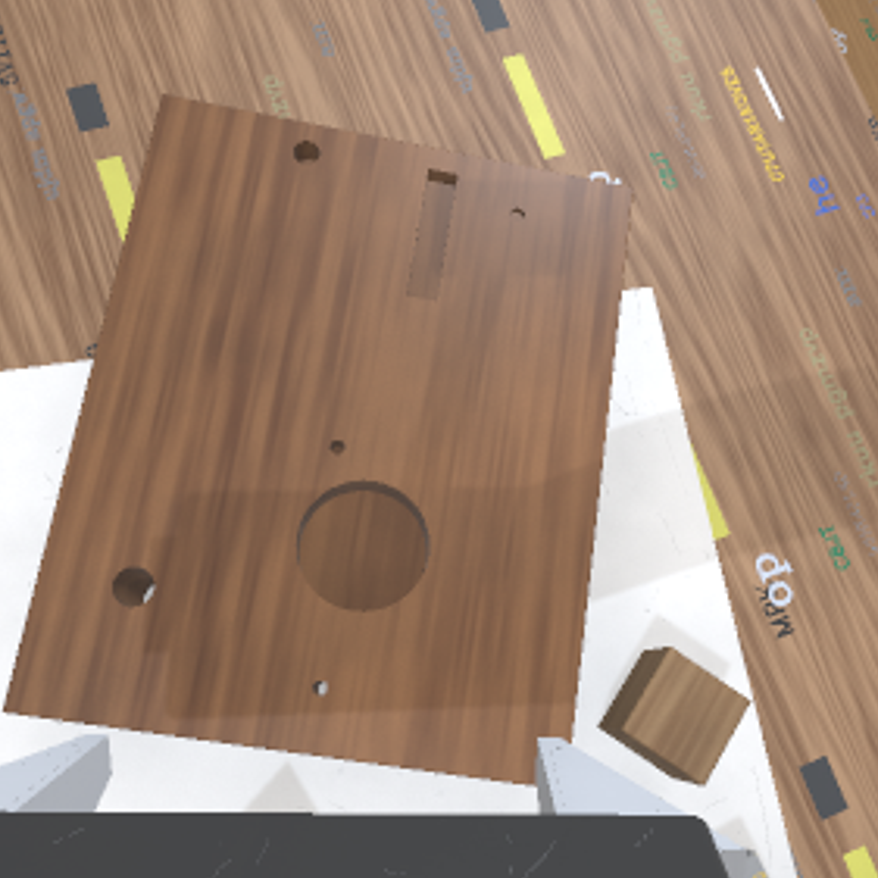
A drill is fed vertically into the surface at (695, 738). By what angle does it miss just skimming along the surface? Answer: Roughly 90°
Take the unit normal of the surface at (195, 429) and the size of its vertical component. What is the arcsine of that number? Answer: Roughly 90°
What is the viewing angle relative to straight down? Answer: Roughly 16°
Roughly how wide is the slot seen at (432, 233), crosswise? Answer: Roughly 1 cm
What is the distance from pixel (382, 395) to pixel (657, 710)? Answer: Roughly 14 cm
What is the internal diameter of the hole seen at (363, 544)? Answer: Roughly 4 cm
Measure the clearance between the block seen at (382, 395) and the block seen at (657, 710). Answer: Roughly 2 cm
